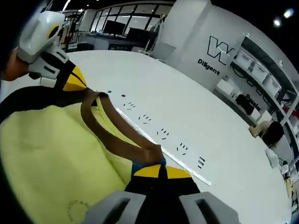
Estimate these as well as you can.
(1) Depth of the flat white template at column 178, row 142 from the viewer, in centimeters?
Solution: ~17.2 cm
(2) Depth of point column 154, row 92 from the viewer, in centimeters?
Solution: ~29.2 cm
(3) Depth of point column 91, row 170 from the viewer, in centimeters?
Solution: ~8.8 cm
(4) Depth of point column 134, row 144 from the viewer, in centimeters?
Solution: ~13.1 cm
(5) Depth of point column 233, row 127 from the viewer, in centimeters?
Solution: ~32.6 cm
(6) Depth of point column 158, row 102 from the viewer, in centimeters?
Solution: ~25.3 cm
